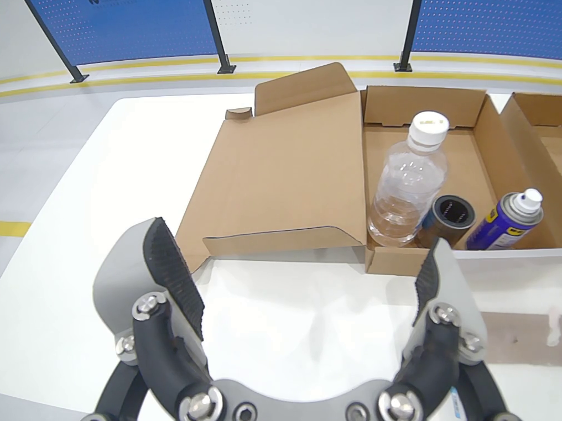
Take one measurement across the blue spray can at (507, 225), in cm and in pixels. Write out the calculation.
Real size ≈ 4.5 cm
Edges: (492, 210), (521, 239)
Size in pixels = √((521 − 492)² + (239 − 210)²) = 41 px
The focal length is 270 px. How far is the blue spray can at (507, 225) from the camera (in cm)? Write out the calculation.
Distance = focal length × real size ÷ size in pixels = 270 × 4.5 ÷ 41 = 29.6 cm
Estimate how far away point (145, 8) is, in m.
1.890
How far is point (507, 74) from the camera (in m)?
1.999
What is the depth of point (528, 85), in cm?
195.6
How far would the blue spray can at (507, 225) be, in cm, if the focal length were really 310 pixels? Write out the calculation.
Distance = focal length × real size ÷ size in pixels = 310 × 4.5 ÷ 41 = 34.0 cm
